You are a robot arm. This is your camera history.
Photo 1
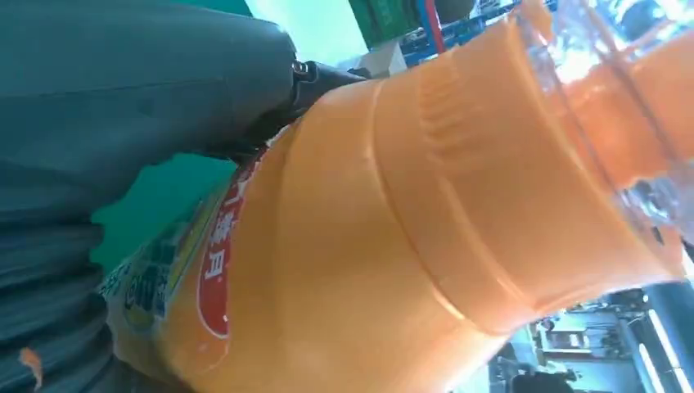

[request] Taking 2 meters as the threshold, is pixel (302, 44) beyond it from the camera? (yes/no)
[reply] No
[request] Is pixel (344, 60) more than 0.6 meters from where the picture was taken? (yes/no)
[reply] Yes
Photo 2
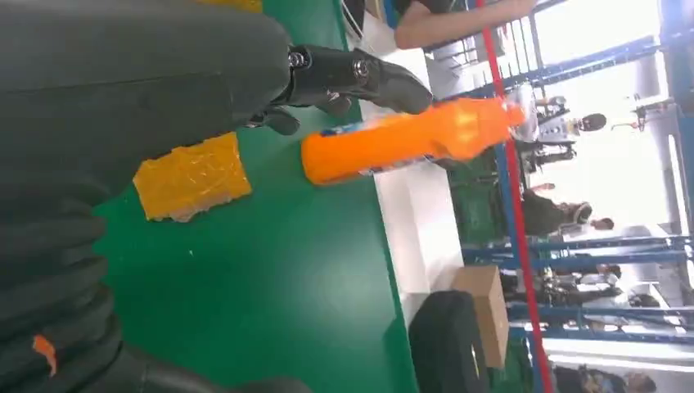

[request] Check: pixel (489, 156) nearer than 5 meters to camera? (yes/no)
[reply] Yes
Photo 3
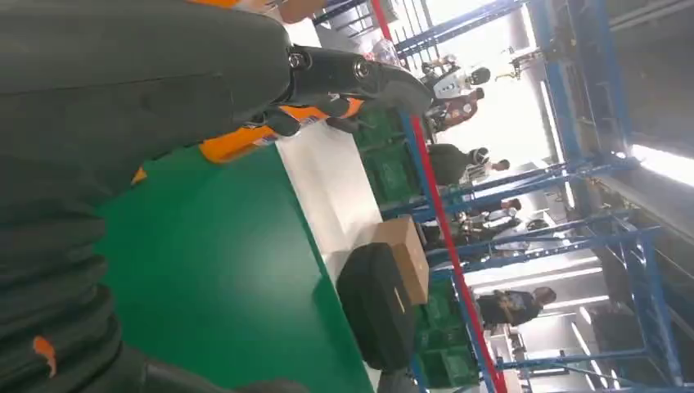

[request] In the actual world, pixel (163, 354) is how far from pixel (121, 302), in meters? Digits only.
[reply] 0.066
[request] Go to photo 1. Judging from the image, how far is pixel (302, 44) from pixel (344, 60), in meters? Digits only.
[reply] 0.242
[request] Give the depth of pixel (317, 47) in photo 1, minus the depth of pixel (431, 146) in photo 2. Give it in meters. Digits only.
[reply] 0.445
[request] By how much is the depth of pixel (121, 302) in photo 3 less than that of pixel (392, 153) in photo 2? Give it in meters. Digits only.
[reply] 0.098
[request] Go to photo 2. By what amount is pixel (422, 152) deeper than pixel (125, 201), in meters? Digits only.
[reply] 0.122
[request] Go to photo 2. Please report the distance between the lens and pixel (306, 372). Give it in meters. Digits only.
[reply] 0.425
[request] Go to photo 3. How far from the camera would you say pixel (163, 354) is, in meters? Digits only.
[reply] 0.345
